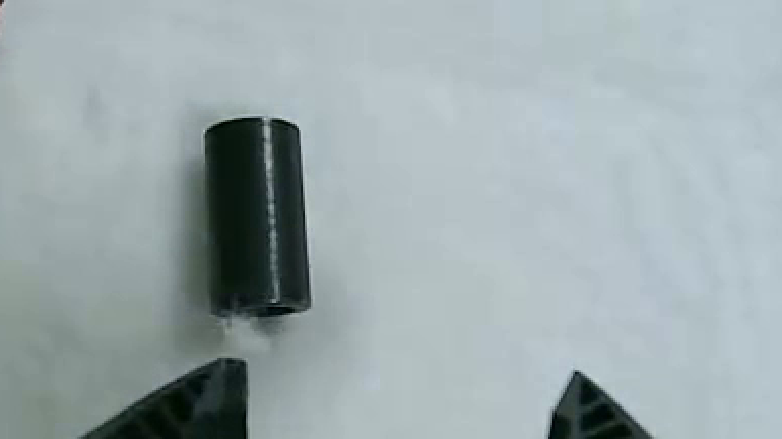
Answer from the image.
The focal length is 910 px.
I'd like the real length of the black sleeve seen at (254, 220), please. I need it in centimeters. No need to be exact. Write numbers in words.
four centimetres
